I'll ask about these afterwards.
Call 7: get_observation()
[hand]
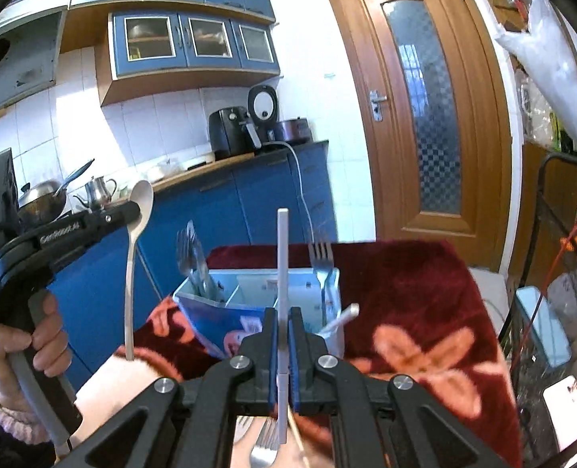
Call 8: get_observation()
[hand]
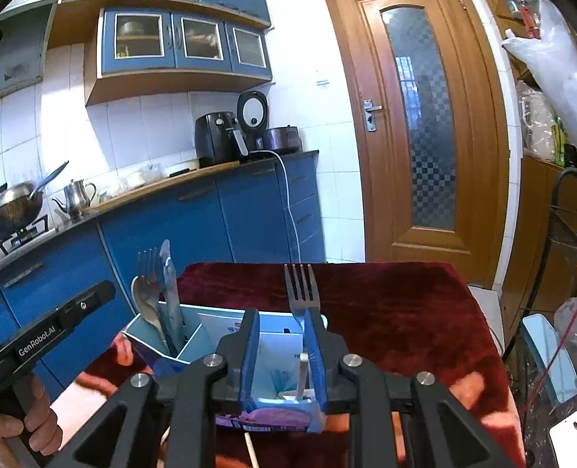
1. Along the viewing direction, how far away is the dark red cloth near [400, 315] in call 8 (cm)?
Close to 30.4 centimetres.
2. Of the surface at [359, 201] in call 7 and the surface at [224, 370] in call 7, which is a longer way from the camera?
The surface at [359, 201] in call 7 lies farther out.
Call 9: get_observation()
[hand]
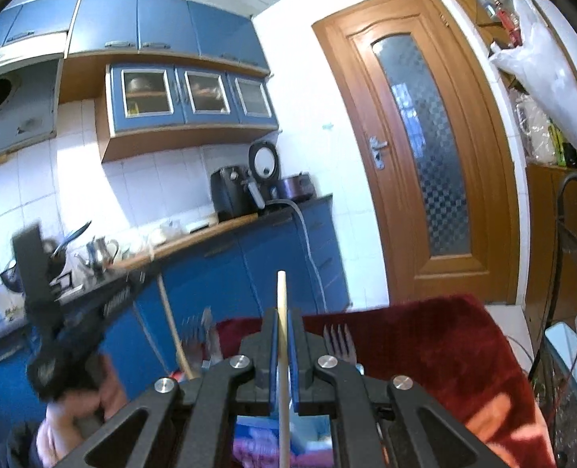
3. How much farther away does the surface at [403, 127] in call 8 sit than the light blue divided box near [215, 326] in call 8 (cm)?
That's about 88.0 centimetres.
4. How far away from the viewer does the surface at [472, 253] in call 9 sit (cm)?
About 107.5 centimetres.
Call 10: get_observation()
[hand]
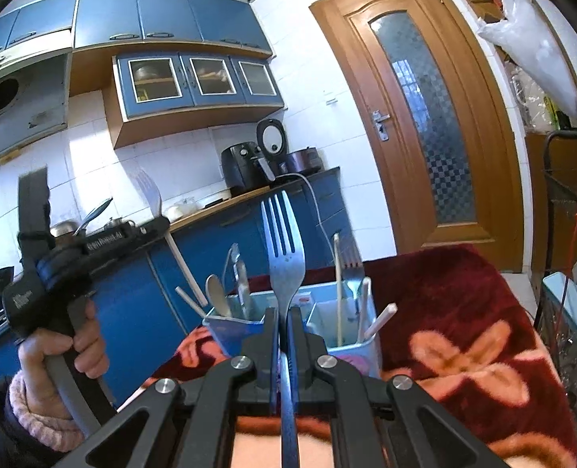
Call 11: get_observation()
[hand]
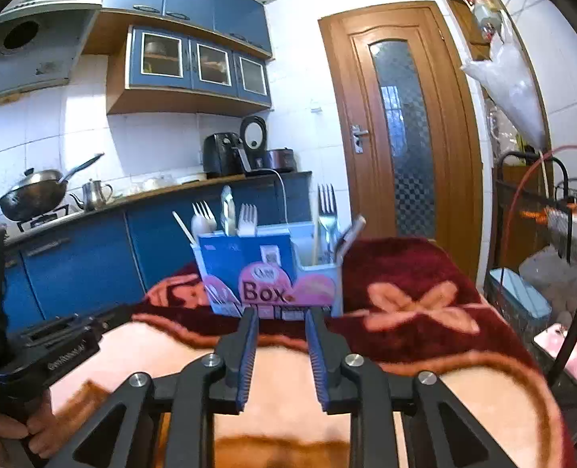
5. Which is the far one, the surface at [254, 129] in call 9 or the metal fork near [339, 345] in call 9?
It's the surface at [254, 129] in call 9.
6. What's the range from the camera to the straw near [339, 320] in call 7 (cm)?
Roughly 19.2 centimetres.
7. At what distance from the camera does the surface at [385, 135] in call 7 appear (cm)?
123.4 centimetres from the camera.
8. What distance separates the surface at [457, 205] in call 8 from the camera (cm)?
Depth: 108.2 centimetres.
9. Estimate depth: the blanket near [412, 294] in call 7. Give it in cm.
Roughly 33.0 centimetres from the viewpoint.
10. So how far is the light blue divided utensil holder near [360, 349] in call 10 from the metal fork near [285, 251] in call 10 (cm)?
roughly 13.6 centimetres
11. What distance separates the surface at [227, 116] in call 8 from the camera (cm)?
112.2 centimetres from the camera.
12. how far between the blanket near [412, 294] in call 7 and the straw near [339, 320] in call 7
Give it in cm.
Best guess: 20.0 centimetres.
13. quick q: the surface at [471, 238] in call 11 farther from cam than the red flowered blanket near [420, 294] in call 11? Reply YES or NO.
YES
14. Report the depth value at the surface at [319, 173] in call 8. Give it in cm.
That's 151.2 centimetres.
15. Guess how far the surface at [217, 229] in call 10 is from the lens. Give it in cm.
Looks like 88.3 centimetres.
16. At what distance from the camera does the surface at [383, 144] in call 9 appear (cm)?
Looks like 120.8 centimetres.
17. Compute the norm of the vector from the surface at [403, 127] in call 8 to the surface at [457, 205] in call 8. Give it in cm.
About 50.0 centimetres, straight-line.
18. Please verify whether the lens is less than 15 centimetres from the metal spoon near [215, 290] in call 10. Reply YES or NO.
NO
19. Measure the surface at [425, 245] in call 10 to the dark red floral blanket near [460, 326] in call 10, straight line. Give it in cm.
My estimate is 125.8 centimetres.
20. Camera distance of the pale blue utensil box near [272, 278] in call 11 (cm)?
I'd estimate 27.9 centimetres.
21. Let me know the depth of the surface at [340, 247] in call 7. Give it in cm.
Approximately 52.0 centimetres.
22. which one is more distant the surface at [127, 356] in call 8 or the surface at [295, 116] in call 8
The surface at [295, 116] in call 8 lies farther out.
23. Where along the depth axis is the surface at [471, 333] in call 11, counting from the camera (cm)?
Around 19.5 centimetres.
